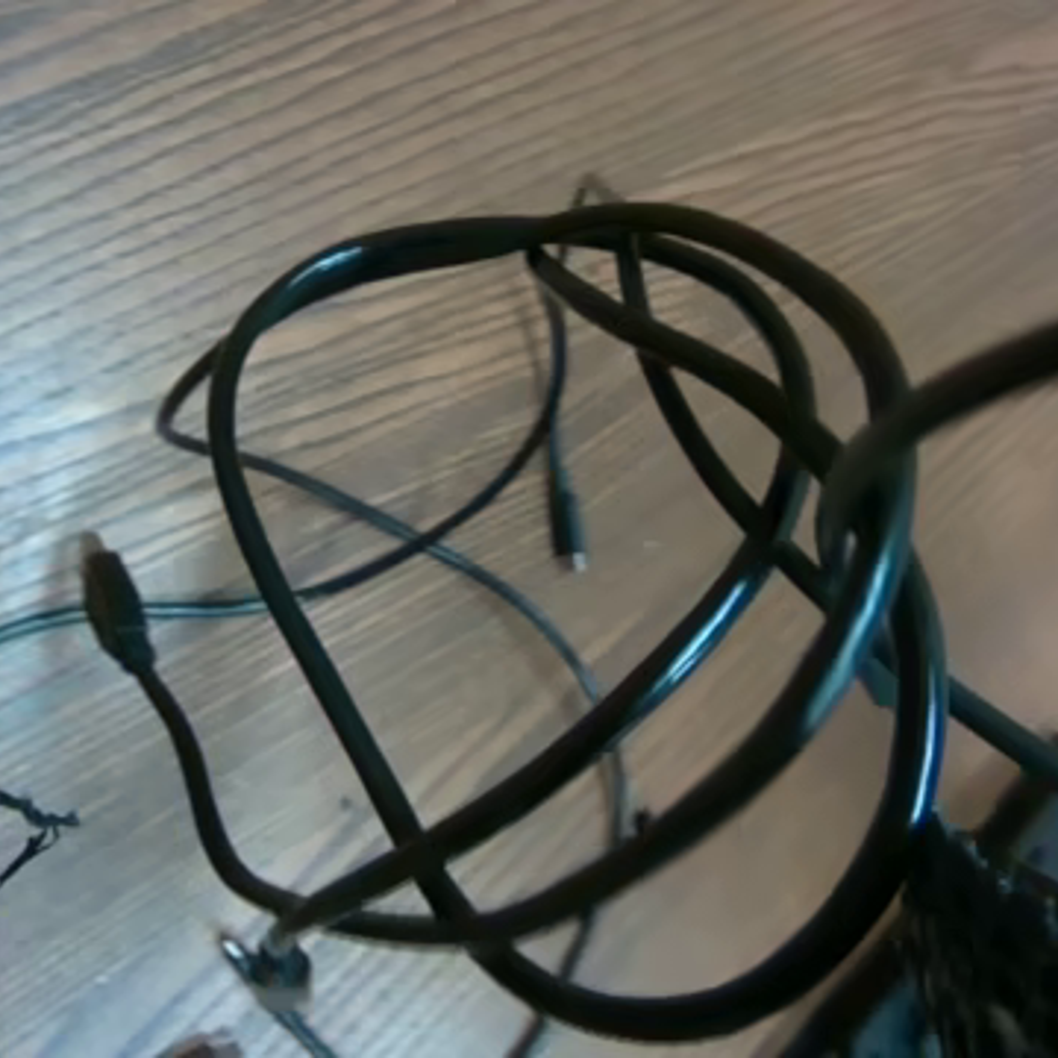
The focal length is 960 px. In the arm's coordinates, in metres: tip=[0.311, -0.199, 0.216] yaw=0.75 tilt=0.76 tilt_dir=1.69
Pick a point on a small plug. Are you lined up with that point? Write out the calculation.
Small plug: pixel (113, 601)
Going straight down, the gripper lands at: (87, 725)
Error right in the image: about 0.005 m
Error up in the image: about 0.038 m
Image right, in the arm's axes = (cos(yaw), sin(yaw)) = (cos(0.75), sin(0.75)) = (0.732, 0.682)
Image up, in the arm's axes = (-sin(yaw), cos(yaw)) = (-0.682, 0.732)
Move = error right * image right + error up * image up = 0.005 * (0.732, 0.682) + 0.038 * (-0.682, 0.732) = (-0.022, 0.031) m
Target = tip + move = (0.311, -0.199) + (-0.022, 0.031) = (0.289, -0.168) m
Length of the move = sqrt((-0.022)^2 + 0.031^2) = 0.038 m
Lined up (within 0.02 m)? 0.038 >= 0.02, so no
